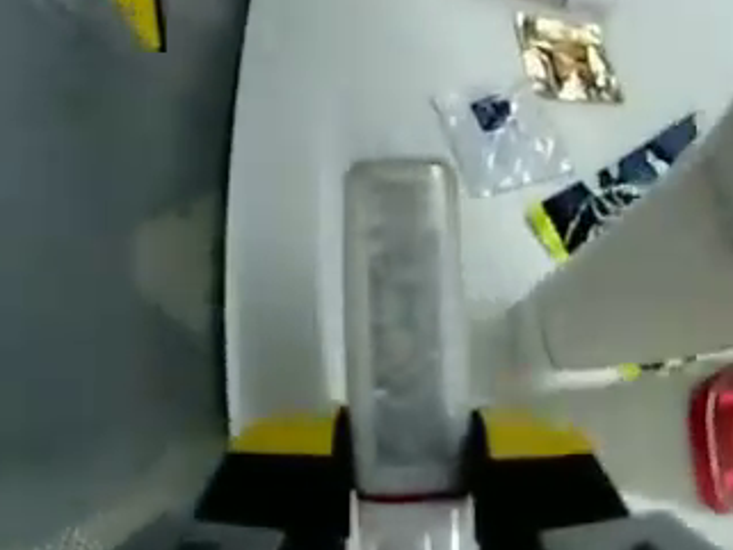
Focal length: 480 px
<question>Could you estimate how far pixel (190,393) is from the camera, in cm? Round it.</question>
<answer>23cm</answer>
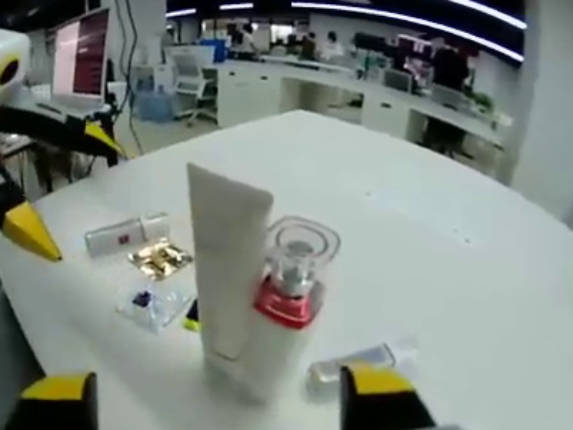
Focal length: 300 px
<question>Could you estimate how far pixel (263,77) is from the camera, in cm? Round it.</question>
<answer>262cm</answer>
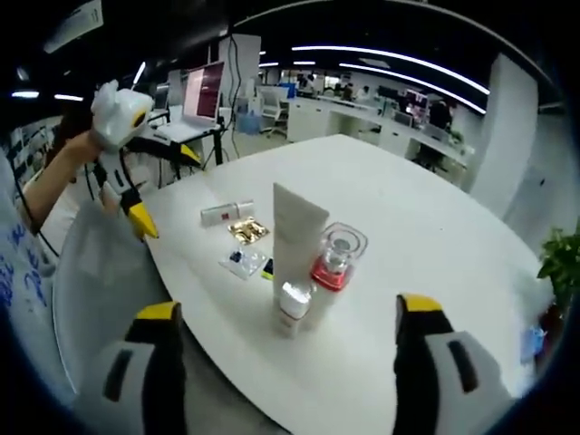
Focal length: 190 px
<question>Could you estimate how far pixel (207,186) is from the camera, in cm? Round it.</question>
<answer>52cm</answer>
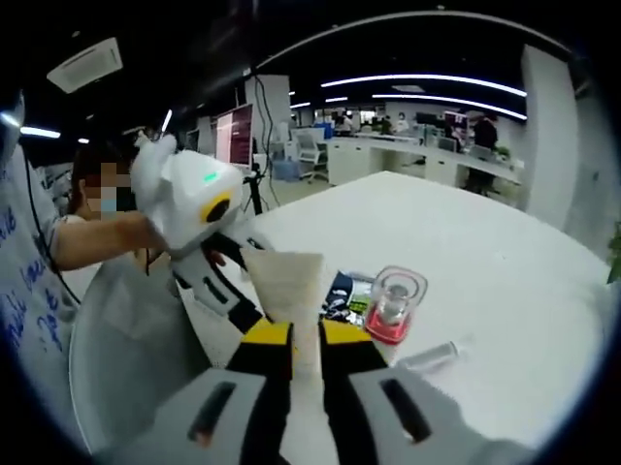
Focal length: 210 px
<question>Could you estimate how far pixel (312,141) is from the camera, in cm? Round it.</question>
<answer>323cm</answer>
